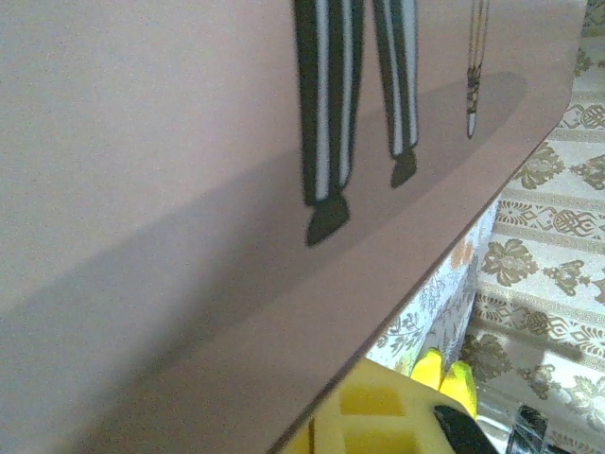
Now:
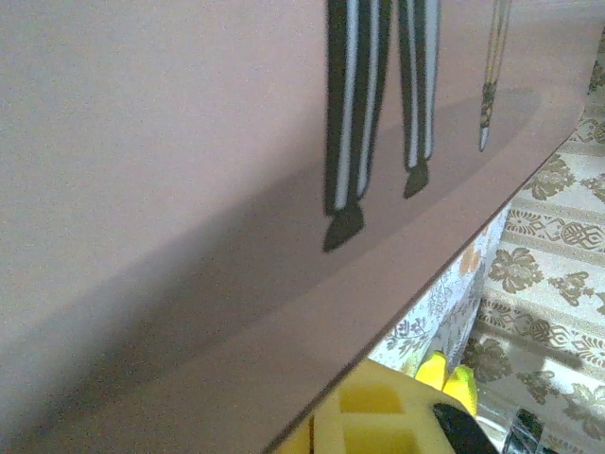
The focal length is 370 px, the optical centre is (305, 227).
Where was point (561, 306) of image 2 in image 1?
[557, 297]
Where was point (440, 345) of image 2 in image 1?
[435, 342]
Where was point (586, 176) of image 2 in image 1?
[575, 162]
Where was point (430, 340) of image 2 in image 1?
[424, 337]
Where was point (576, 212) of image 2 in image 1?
[567, 199]
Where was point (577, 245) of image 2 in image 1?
[570, 233]
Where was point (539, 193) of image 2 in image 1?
[529, 182]
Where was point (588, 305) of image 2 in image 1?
[585, 293]
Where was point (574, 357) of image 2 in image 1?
[574, 349]
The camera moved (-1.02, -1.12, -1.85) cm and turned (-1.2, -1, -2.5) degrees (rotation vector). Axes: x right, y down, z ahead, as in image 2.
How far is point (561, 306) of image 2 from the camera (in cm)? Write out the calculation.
Match in image 1: (557, 297)
Lens distortion: small
Corrected for the turn = (557, 297) rotated by (1.2, 1, 2.5) degrees = (562, 301)
Disparity in y = 301 - 306 = -5 px, too small to triangulate
Depth ~ 49.5 cm
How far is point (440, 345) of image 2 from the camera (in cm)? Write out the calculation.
Match in image 1: (435, 342)
Lens distortion: small
Corrected for the turn = (435, 342) rotated by (1.2, 1, 2.5) degrees = (436, 340)
Disparity in y = 340 - 345 = -5 px, too small to triangulate
Depth ~ 40.3 cm
